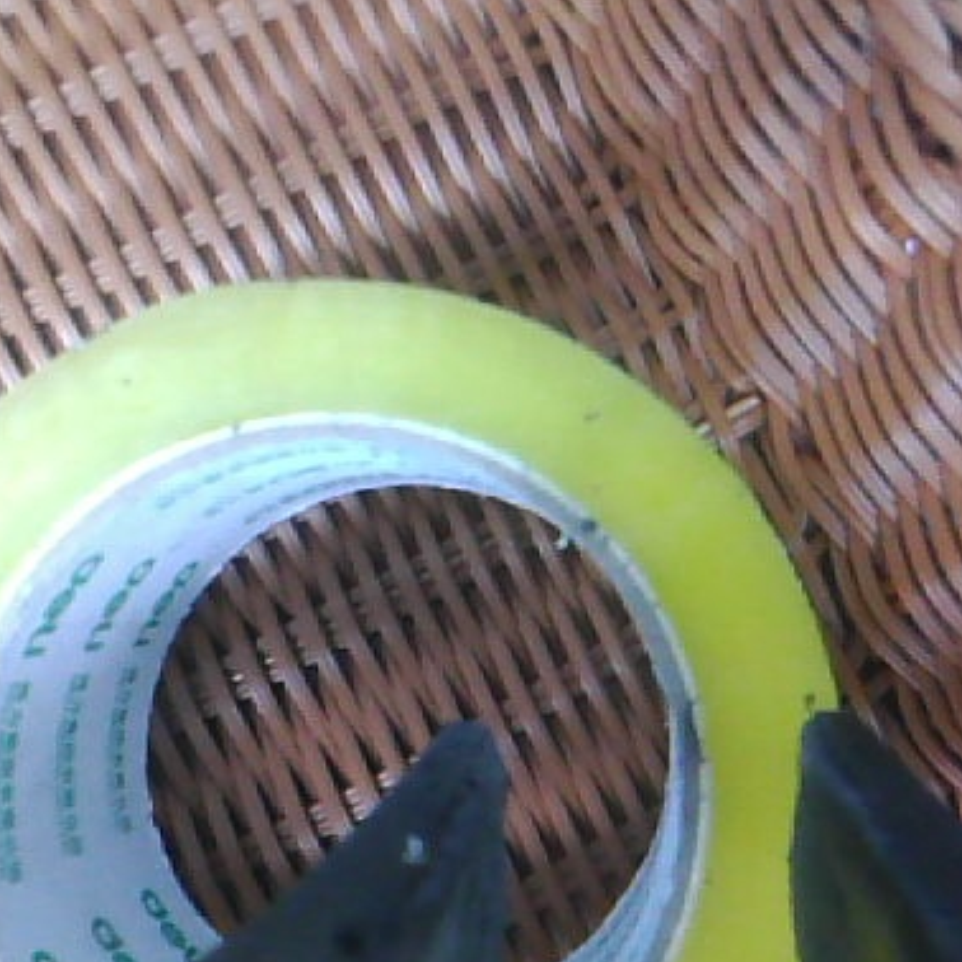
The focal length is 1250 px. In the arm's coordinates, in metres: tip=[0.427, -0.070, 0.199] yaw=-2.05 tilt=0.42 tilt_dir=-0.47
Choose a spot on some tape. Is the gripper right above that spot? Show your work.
Tape: at (8, 904)
Spot straight below the gripper: (632, 765)
Offset right in the picture ~ -0.068 m
Offset up in the picture ~ -0.010 m
Picture right, in the arm's axes = (cos(yaw), sin(yaw)) = (cos(-2.05), sin(-2.05)) = (-0.461, -0.887)
Picture up, in the arm's axes = (-sin(yaw), cos(yaw)) = (0.887, -0.461)
Move = offset right * picture right + offset up * picture up = -0.068 * (-0.461, -0.887) + (-0.010) * (0.887, -0.461) = (0.022, 0.065) m
New position = tip + move = (0.427, -0.070) + (0.022, 0.065) = (0.449, -0.005) m
Length of the move = sqrt(0.022**2 + 0.065**2) = 0.069 m
Lined up (within 0.02 m)? 0.069 >= 0.02, so no
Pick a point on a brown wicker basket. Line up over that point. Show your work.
Brown wicker basket: at (800, 181)
Spot straight below the gripper: (632, 765)
Offset right in the picture ~ 0.018 m
Offset up in the picture ~ 0.078 m
Picture right, in the arm's axes = (cos(yaw), sin(yaw)) = (cos(-2.05), sin(-2.05)) = (-0.461, -0.887)
Picture up, in the arm's axes = (-sin(yaw), cos(yaw)) = (0.887, -0.461)
Move = offset right * picture right + offset up * picture up = 0.018 * (-0.461, -0.887) + 0.078 * (0.887, -0.461) = (0.061, -0.052) m
New position = tip + move = (0.427, -0.070) + (0.061, -0.052) = (0.488, -0.122) m
Length of the move = sqrt(0.061**2 + (-0.052)**2) = 0.080 m
Lined up already (within 0.02 m)? 0.080 >= 0.02, so no
